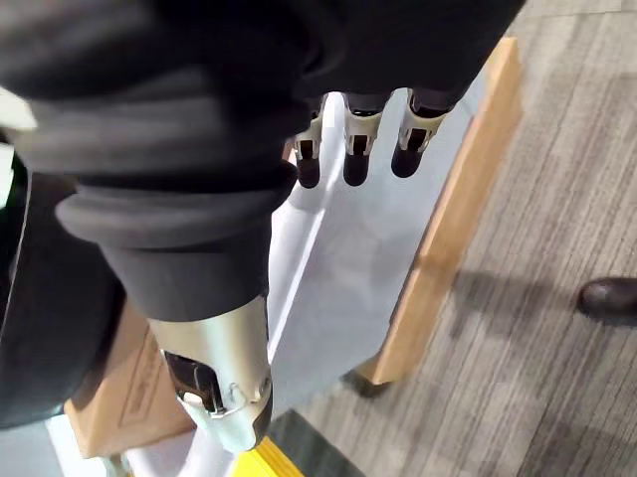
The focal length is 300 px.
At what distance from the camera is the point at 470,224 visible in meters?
0.55

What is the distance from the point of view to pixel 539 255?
0.48 metres

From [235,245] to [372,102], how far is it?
9.2 cm

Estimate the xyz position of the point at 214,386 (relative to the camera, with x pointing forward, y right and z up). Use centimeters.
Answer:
(6.9, -2.2, -3.2)

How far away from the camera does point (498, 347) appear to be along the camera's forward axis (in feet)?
1.65

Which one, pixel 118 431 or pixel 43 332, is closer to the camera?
pixel 43 332

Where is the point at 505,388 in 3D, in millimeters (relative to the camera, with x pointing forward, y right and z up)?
(488, 312, -227)

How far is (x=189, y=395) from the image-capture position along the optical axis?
70 mm

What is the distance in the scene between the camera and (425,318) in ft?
1.84

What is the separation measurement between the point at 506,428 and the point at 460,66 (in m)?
0.59

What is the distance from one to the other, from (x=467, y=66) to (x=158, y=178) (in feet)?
0.26

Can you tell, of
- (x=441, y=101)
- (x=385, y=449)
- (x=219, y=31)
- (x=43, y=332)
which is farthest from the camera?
(x=385, y=449)

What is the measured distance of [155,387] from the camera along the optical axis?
17.6cm

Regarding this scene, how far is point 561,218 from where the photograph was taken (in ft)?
1.56

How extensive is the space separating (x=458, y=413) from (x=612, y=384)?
221 mm

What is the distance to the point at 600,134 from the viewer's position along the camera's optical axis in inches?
18.13

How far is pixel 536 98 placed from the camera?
0.52 meters

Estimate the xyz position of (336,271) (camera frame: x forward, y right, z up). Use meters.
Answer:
(0.237, 0.020, -0.018)

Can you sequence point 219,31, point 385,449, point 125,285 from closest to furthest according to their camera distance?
point 219,31
point 125,285
point 385,449

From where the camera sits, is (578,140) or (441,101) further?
(578,140)

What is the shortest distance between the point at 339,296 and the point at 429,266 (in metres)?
0.28

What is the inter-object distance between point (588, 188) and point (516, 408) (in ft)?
1.18

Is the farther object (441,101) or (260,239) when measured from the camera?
(441,101)
